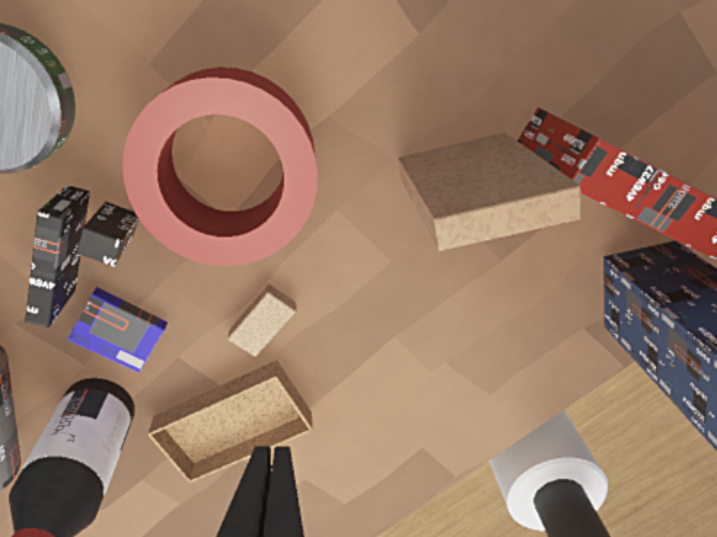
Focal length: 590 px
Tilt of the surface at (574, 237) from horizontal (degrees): 0
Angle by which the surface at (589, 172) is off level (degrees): 1
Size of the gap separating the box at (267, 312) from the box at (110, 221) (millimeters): 98
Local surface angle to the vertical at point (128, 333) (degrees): 90
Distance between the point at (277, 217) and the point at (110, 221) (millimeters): 111
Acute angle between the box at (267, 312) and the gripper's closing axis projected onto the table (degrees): 51
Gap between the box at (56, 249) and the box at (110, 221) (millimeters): 9
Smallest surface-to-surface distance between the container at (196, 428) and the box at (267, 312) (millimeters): 19
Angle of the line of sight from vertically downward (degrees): 26
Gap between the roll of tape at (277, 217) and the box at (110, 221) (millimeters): 17
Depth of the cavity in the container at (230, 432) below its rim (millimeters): 21
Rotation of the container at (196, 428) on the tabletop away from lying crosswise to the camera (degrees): 26
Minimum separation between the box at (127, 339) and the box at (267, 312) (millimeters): 47
